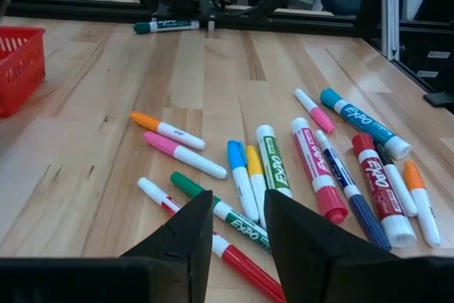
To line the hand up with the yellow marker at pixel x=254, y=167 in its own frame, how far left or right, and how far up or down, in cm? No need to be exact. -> Right 2 cm and down 3 cm.
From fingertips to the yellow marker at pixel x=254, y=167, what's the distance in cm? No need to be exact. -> About 13 cm.
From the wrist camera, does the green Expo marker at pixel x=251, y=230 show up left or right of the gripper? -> Right.
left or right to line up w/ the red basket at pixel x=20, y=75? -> Left.
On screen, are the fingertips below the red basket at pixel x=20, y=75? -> Yes.
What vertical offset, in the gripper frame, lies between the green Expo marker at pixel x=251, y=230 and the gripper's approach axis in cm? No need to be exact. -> Down 6 cm.
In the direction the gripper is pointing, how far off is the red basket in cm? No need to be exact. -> About 20 cm.
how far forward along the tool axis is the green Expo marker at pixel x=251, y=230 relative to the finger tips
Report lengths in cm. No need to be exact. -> About 6 cm.
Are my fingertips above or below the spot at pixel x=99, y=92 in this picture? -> Below.
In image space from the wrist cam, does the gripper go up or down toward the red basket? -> Up.
